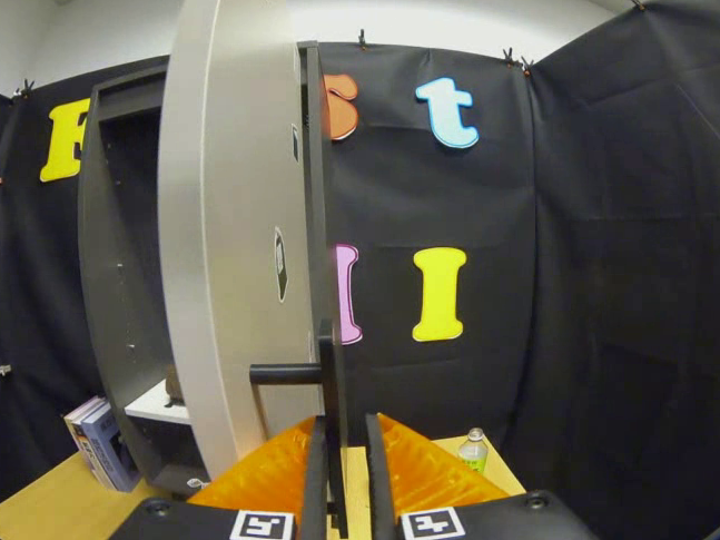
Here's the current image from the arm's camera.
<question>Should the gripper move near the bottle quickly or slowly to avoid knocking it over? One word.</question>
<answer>Slowly</answer>
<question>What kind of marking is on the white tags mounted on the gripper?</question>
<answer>black square fiducial-style patterns</answer>
<question>So how far is the point at 509,306 from the spot at 117,292? Report lengths in inches.</question>
<answer>40.4 inches</answer>
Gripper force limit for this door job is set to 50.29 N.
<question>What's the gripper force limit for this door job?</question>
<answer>50.29 N</answer>
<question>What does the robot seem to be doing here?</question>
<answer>It seems to be opening or closing a cabinet door by its handle.</answer>
